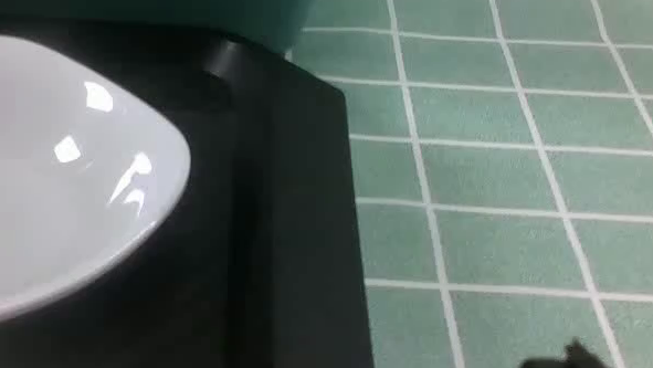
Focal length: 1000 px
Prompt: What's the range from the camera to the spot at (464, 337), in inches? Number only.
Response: 12.0

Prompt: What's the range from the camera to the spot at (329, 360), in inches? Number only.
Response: 10.8

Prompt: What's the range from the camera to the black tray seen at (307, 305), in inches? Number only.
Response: 11.4

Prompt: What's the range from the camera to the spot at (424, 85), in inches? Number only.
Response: 16.2

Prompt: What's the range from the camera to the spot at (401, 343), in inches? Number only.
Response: 11.9

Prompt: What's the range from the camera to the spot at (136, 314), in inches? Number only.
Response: 11.8

